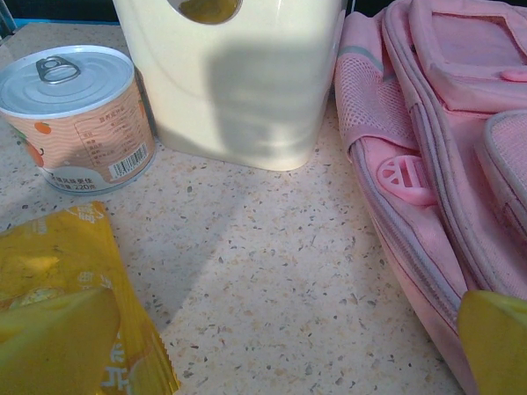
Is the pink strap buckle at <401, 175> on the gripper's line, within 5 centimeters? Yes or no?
No.

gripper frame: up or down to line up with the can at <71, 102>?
up

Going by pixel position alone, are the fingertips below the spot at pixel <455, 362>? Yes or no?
No.

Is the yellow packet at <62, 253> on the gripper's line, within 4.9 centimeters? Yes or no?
No.

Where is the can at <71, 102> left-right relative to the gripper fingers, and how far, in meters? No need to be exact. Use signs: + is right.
-0.12

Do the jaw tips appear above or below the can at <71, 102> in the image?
Below.

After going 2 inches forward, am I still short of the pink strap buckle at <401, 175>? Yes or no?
Yes.

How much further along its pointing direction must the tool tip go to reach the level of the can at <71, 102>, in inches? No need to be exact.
4

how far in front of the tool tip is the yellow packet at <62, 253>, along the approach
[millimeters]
40

